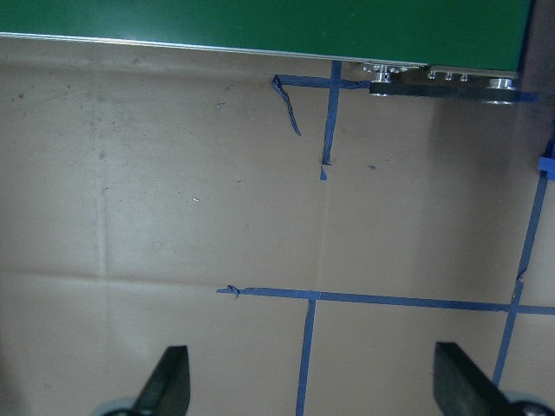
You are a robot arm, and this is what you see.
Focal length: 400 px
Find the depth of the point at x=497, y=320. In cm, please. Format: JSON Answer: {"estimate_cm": 48.5}
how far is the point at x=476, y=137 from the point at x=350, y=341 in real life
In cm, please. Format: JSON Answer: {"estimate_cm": 27.5}
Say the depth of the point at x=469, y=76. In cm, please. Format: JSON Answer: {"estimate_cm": 35.2}
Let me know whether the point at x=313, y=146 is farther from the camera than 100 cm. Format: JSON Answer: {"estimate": false}
